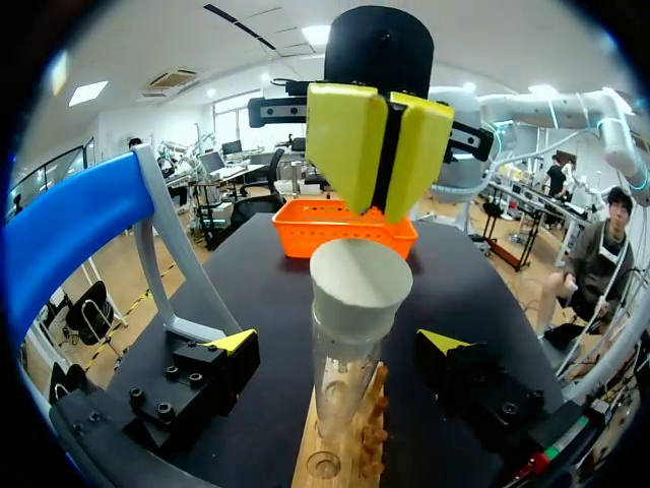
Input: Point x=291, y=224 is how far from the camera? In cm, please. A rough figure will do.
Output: About 40 cm from the camera.
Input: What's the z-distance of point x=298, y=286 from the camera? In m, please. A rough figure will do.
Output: Roughly 0.38 m from the viewpoint.
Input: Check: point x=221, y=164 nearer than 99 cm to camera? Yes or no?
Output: no
